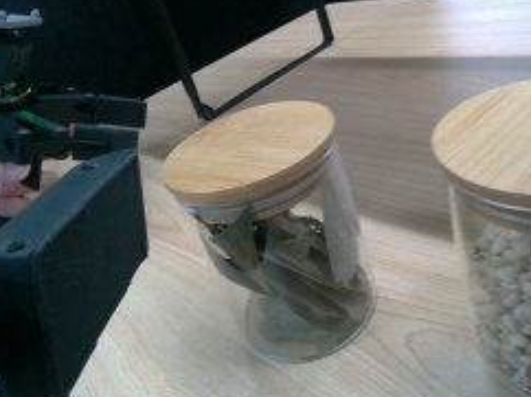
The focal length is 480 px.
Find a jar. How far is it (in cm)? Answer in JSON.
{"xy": [255, 176], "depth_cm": 15.3}
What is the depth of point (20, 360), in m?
0.063
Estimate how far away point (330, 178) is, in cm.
16.8
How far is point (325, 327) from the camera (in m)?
0.182
